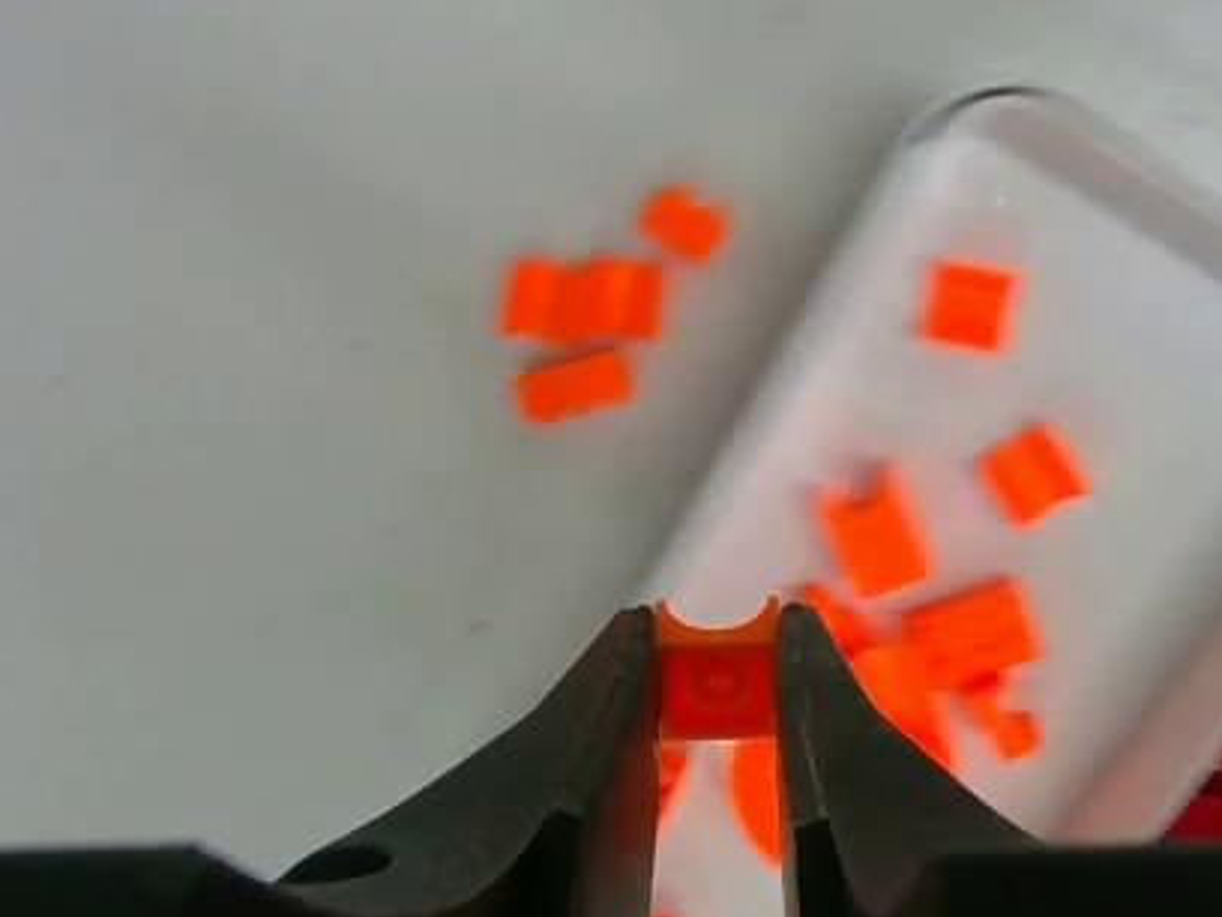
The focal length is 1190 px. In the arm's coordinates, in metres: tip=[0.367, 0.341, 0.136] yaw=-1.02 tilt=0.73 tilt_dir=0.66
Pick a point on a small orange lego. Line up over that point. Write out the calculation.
Small orange lego: pixel (720, 684)
Spot straight below the gripper: (722, 632)
Offset right in the picture ≈ 0.003 m
Offset up in the picture ≈ -0.002 m
Picture right, in the arm's axes = (cos(yaw), sin(yaw)) = (cos(-1.02), sin(-1.02)) = (0.523, -0.852)
Picture up, in the arm's axes = (-sin(yaw), cos(yaw)) = (0.852, 0.523)
Move = offset right × picture right + offset up × picture up = 0.003 × (0.523, -0.852) + (-0.002) × (0.852, 0.523) = (0.000, -0.004) m
Goal = tip + move = (0.367, 0.341) + (0.000, -0.004) = (0.367, 0.337) m
Distance to move = √(0.000² + (-0.004)²) = 0.004 m
Lined up before moving (within 0.02 m)? 0.004 < 0.02, so yes
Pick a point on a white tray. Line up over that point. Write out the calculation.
White tray: pixel (1208, 202)
Spot straight below the gripper: (722, 632)
Offset right in the picture ≈ 0.081 m
Offset up in the picture ≈ 0.059 m
Picture right, in the arm's axes = (cos(yaw), sin(yaw)) = (cos(-1.02), sin(-1.02)) = (0.523, -0.852)
Picture up, in the arm's axes = (-sin(yaw), cos(yaw)) = (0.852, 0.523)
Move = offset right × picture right + offset up × picture up = 0.081 × (0.523, -0.852) + 0.059 × (0.852, 0.523) = (0.093, -0.038) m
Goal = tip + move = (0.367, 0.341) + (0.093, -0.038) = (0.460, 0.303) m
Distance to move = √(0.093² + (-0.038)²) = 0.100 m
Lined up before moving (within 0.02 m)? 0.100 ≥ 0.02, so no
